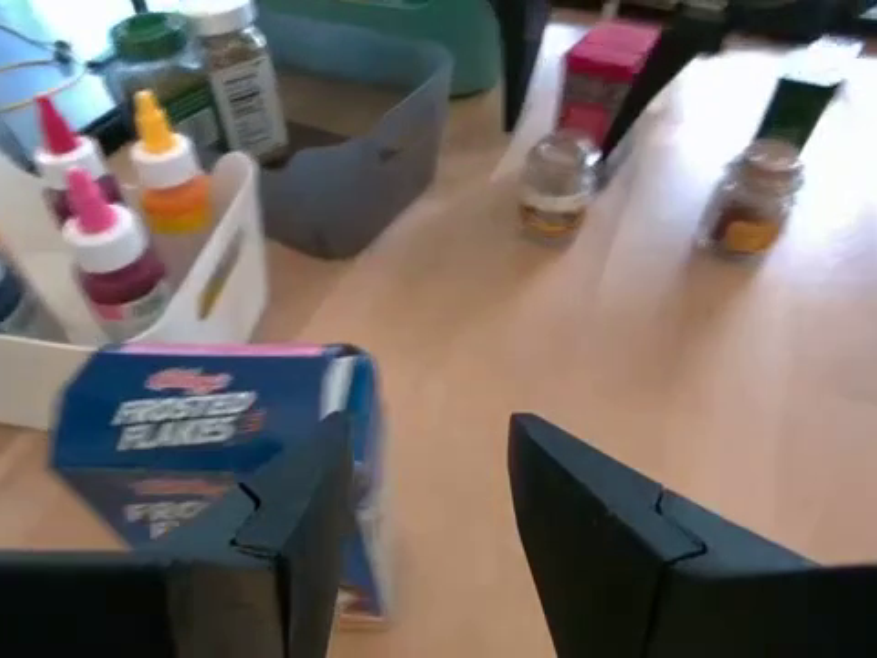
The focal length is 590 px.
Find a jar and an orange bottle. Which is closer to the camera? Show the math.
Jar: at (748, 211), depth ≈ 32.2 cm
Orange bottle: at (176, 183), depth ≈ 27.4 cm
Comparison: 27.4 < 32.2
Answer: orange bottle
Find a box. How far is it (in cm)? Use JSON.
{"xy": [179, 413], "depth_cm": 13.9}
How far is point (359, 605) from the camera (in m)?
0.20
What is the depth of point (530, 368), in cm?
30.2
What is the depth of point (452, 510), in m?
0.25
